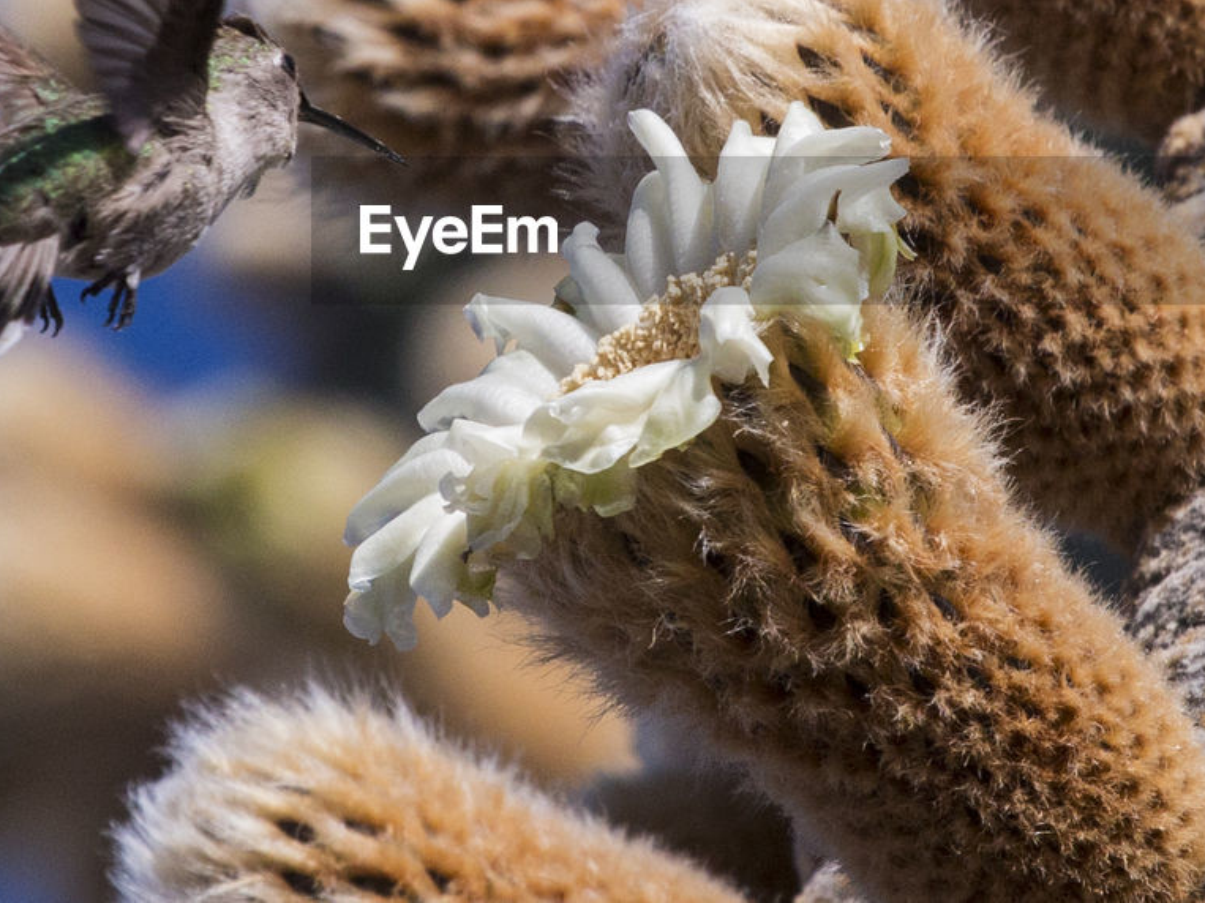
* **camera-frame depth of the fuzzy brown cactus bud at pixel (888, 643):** 25.0 centimeters
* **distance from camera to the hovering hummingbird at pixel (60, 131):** 26.5 centimeters
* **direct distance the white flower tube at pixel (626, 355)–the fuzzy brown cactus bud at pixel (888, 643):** 3.3 centimeters
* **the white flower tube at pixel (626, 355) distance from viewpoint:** 25.4 centimeters
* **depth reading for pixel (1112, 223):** 28.7 centimeters
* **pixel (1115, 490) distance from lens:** 30.5 centimeters
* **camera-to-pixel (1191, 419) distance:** 30.1 centimeters
